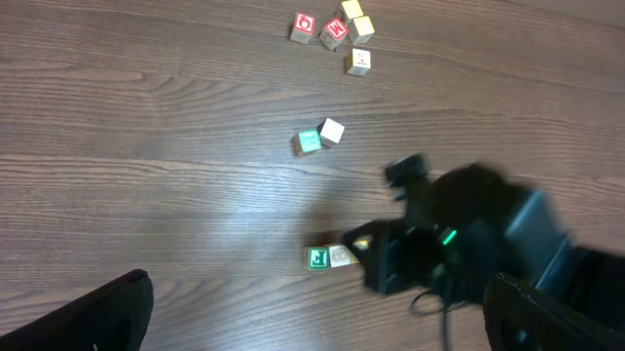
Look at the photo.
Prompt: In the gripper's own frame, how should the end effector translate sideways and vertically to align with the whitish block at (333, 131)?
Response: The sideways and vertical offset from the gripper's axis to the whitish block at (333, 131) is 2.9 centimeters right and 7.7 centimeters down.

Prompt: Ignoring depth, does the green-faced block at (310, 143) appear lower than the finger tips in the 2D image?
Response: No.

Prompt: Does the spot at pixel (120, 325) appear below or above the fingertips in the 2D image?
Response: In the 2D image, the spot at pixel (120, 325) is below the fingertips.

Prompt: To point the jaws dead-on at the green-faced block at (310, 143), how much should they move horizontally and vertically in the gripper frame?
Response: The sideways and vertical offset from the gripper's axis to the green-faced block at (310, 143) is 0.6 centimeters left and 8.9 centimeters down.

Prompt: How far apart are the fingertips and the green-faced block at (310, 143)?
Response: The green-faced block at (310, 143) is located 37.6 centimeters from the end effector's fingertips.

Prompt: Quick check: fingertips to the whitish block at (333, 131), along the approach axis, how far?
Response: The approach depth from the fingertips to the whitish block at (333, 131) is about 38.7 centimeters.

